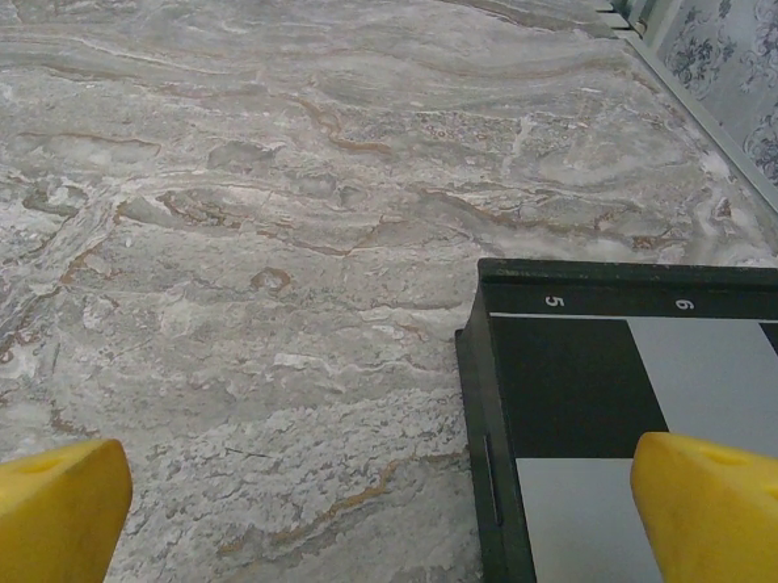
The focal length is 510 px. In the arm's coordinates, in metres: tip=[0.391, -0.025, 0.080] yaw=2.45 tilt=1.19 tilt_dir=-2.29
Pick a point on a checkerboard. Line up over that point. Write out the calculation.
Checkerboard: at (587, 374)
Spot straight below the gripper: (367, 550)
Offset right in the image ≈ 0.056 m
Offset up in the image ≈ 0.033 m
Image right, in the arm's axes = (cos(yaw), sin(yaw)) = (cos(2.45), sin(2.45)) = (-0.770, 0.638)
Image up, in the arm's axes = (-sin(yaw), cos(yaw)) = (-0.638, -0.770)
Move = offset right × image right + offset up × image up = 0.056 × (-0.770, 0.638) + 0.033 × (-0.638, -0.770) = (-0.064, 0.010) m
Goal = tip + move = (0.391, -0.025) + (-0.064, 0.010) = (0.327, -0.015) m
Distance to move = √((-0.064)² + 0.010²) = 0.065 m
Lined up before moving (within 0.02 m)? 0.065 ≥ 0.02, so no
